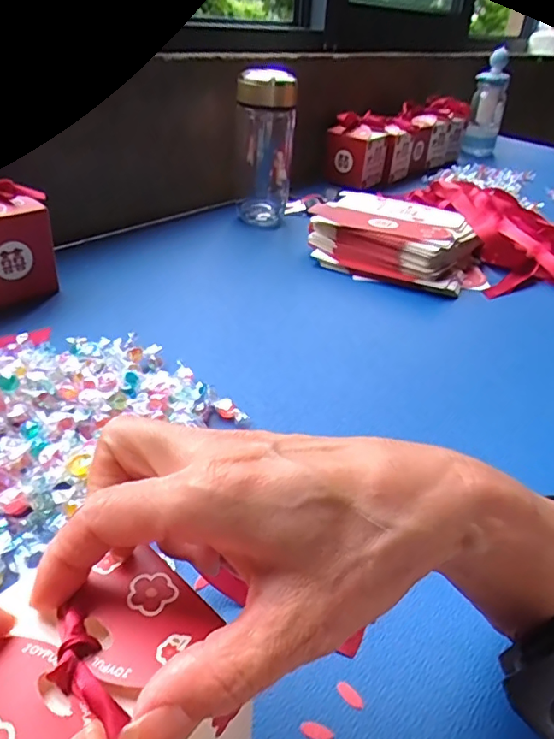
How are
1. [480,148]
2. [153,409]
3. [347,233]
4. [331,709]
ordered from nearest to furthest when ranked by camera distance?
[331,709] < [153,409] < [347,233] < [480,148]

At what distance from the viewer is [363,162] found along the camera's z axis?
910mm

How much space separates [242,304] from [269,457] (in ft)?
1.275

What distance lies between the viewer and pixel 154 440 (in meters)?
0.177

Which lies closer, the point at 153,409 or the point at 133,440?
the point at 133,440

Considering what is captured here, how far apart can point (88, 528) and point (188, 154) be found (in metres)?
0.663

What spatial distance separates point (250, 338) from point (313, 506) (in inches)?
13.41

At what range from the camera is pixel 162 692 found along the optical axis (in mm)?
137

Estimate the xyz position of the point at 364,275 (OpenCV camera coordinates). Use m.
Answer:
(0.106, -0.113, 0.614)

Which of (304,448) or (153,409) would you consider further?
(153,409)

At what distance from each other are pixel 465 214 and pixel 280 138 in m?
0.275

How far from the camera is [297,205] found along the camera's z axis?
807 mm

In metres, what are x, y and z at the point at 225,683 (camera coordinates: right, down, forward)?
(-0.014, 0.084, 0.137)

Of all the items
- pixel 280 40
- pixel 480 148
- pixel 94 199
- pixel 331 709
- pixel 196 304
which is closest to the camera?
pixel 331 709

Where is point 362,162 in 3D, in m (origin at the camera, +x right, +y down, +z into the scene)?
(0.152, -0.370, 0.908)

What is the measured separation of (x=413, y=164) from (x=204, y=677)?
1.094 m

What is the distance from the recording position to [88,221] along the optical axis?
2.371 ft

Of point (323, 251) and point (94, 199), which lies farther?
point (94, 199)

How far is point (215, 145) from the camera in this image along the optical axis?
0.717 meters

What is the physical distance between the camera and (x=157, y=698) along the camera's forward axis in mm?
136

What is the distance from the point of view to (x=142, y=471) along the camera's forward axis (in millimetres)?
176

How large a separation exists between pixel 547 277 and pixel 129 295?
507mm

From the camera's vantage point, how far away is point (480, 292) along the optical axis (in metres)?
0.602
